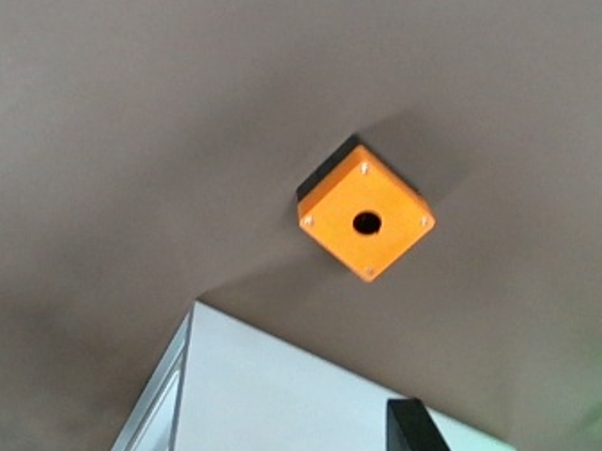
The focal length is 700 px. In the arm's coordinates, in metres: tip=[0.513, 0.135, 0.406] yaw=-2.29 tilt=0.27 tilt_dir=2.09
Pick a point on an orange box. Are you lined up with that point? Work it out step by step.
Orange box: at (357, 208)
Going straight down, the gripper lands at: (256, 48)
Error right in the image: about 0.079 m
Error up in the image: about -0.109 m
Image right, in the arm's axes = (cos(yaw), sin(yaw)) = (cos(-2.29), sin(-2.29)) = (-0.659, -0.752)
Image up, in the arm's axes = (-sin(yaw), cos(yaw)) = (0.752, -0.659)
Move = error right * image right + error up * image up = 0.079 * (-0.659, -0.752) + (-0.109) * (0.752, -0.659) = (-0.134, 0.012) m
Goal = tip + move = (0.513, 0.135) + (-0.134, 0.012) = (0.379, 0.147) m
Length of the move = sqrt((-0.134)^2 + 0.012^2) = 0.135 m
Lined up (within 0.02 m)? 0.135 >= 0.02, so no
